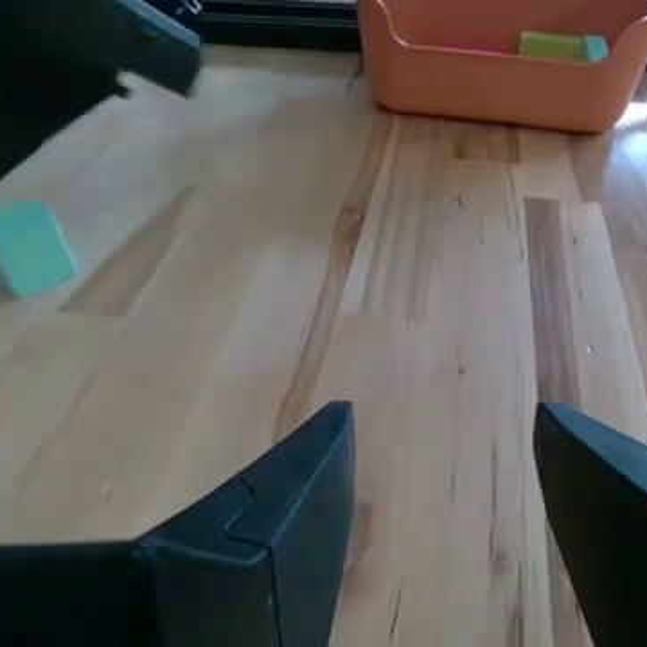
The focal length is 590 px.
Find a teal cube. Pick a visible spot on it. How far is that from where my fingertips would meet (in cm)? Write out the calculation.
Where the fingertips would meet: at (454, 423), depth ≈ 10.9 cm
Teal cube: at (17, 234), depth ≈ 25.0 cm
Forward = object depth - fingertip depth = 25.0 - 10.9 = 14.1 cm
Right of the fingertips ≈ -17.5 cm
Down from the fingertips ≈ -5.7 cm
Distance = √(forward² + right² + down²) = √(14.1² + (-17.5)² + (-5.7)²) = 23.2 cm
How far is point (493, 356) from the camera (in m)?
0.248
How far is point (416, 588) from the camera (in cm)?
17.7
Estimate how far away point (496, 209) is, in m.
0.332
